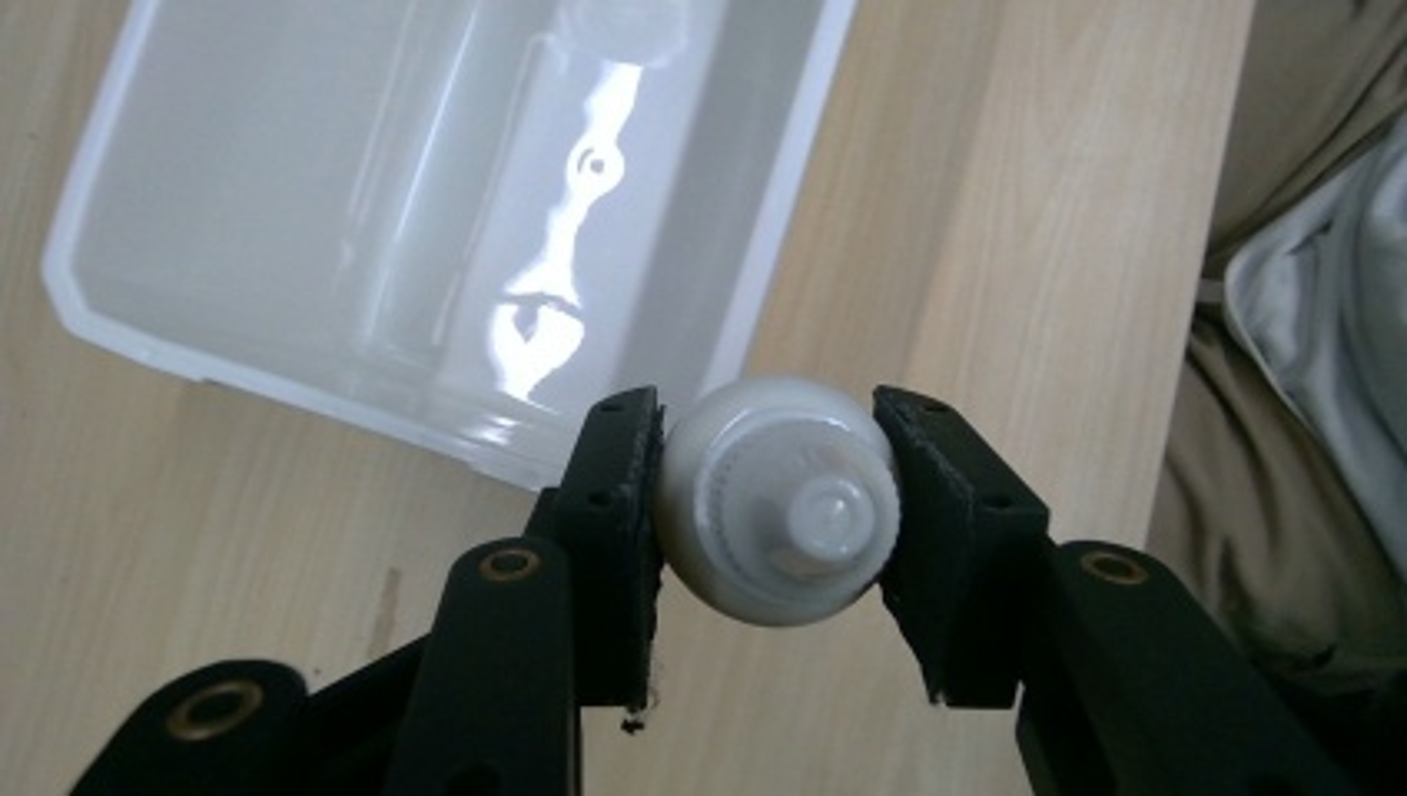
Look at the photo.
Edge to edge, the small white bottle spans 0.028m.
